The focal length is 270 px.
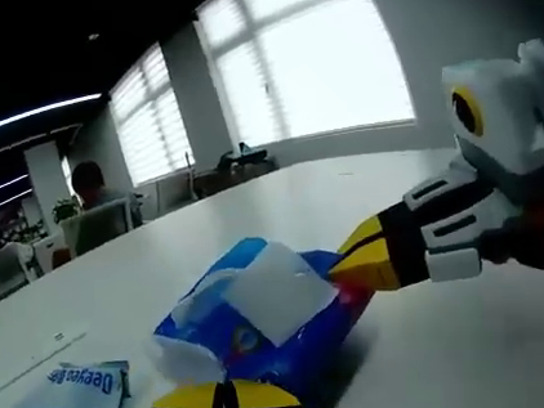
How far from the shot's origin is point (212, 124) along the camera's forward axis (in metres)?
2.838

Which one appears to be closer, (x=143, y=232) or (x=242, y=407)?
(x=242, y=407)

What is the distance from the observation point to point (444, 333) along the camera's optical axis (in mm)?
157

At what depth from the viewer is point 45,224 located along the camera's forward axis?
12.398 feet

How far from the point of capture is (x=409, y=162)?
0.949m

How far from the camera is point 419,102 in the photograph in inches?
64.43

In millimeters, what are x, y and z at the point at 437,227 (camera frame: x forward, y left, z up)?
(125, -88, -8)

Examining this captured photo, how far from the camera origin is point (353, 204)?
1.816 ft

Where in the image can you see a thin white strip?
[17, 379]

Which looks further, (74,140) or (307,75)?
(74,140)

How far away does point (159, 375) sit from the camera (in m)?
0.175

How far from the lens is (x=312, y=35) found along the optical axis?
196.0 cm

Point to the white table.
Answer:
[468, 379]

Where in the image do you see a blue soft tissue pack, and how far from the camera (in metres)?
(268,340), 0.120 metres

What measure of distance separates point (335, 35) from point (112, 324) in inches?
91.28

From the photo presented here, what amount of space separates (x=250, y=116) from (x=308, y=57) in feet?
2.776

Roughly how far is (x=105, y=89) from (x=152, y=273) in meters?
4.744

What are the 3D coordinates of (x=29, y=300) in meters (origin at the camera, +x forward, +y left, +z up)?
(0.423, 0.576, -0.205)

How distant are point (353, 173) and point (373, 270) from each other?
0.838m

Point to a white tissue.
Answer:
(275, 288)

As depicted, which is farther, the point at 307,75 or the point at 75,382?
the point at 307,75
